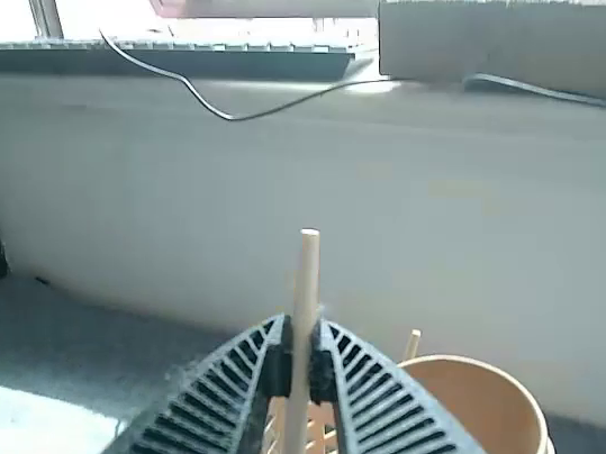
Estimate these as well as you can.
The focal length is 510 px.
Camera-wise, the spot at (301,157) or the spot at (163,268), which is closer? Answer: the spot at (301,157)
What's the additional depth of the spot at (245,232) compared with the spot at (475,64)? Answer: about 17.7 centimetres
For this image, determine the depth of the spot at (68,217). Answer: about 61.7 centimetres
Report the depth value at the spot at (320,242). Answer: about 47.3 centimetres
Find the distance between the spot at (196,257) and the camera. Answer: about 55.2 centimetres
